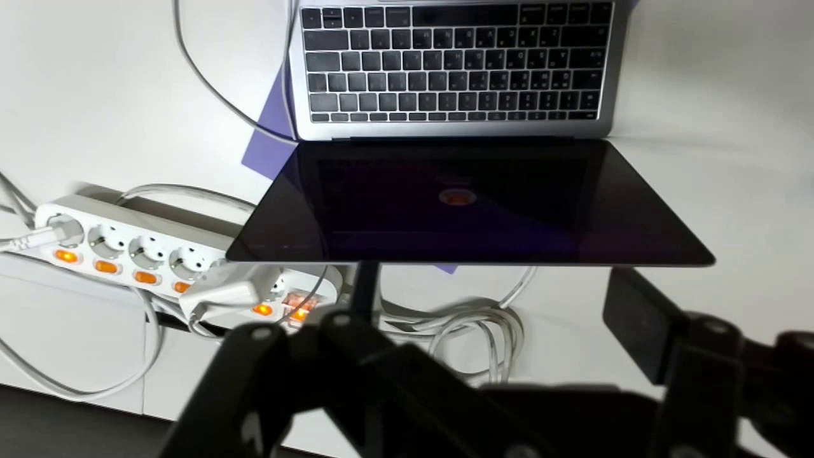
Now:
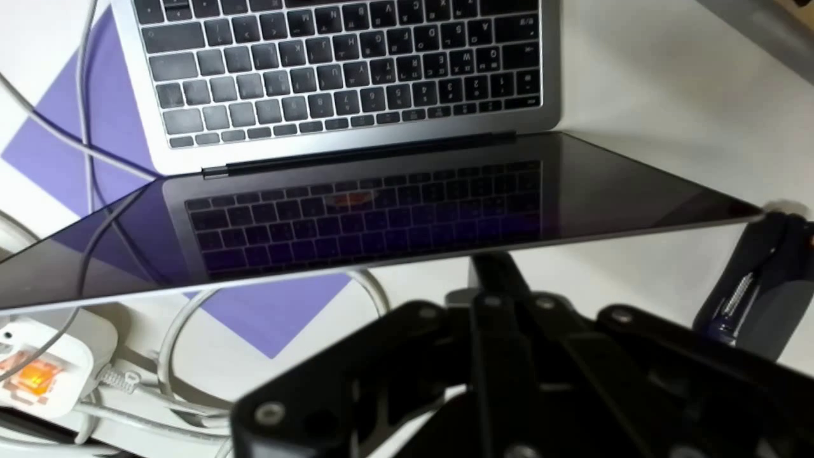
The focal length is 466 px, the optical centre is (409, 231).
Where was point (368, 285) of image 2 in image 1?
hidden
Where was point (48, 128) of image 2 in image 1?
[270, 134]
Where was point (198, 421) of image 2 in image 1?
[409, 327]
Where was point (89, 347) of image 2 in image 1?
[334, 286]
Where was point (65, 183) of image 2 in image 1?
hidden
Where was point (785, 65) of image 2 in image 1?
out of view
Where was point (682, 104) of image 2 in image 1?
out of view
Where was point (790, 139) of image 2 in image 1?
out of view
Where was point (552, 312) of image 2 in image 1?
on the gripper
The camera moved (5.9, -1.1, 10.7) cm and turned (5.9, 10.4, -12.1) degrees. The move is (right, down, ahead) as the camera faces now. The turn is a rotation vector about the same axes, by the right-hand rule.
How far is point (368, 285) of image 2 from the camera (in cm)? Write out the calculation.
Match in image 1: hidden, so can't triangulate
Depth ~ 39.1 cm
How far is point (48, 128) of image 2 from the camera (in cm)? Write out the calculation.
Match in image 1: (270, 134)
Lens distortion: small
Without the rotation = (270, 134) rotated by (-5.9, -10.4, 12.1) degrees = (196, 141)
Parallax in x = 196 - 48 = 148 px
Pixels from centre = 196 - 409 = -213 px
Depth = (focal length * move right - pixels from centre * move ahead) / parallax = (466 * 5.9 - (-213) * 10.7) / 148 = (2749.4 - (-2279.1)) / 148 = 5028.5 / 148 = 34.0 cm
